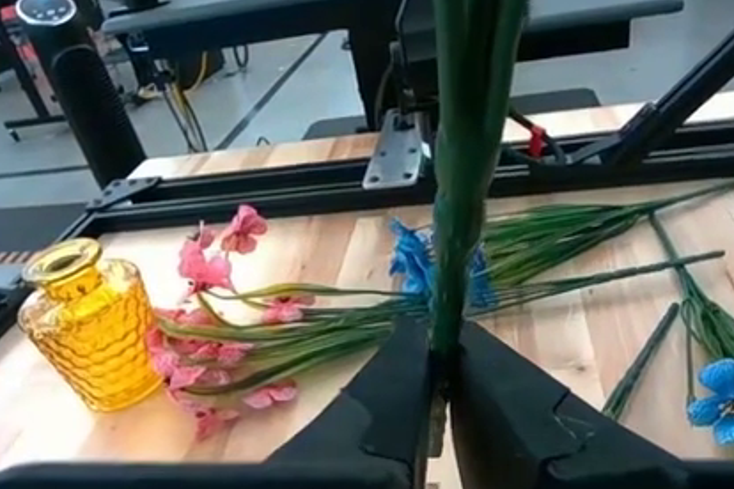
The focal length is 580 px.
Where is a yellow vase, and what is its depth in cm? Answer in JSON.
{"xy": [84, 314], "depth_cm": 33.4}
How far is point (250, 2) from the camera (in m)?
0.787
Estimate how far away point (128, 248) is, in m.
0.537
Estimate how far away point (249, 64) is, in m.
4.308
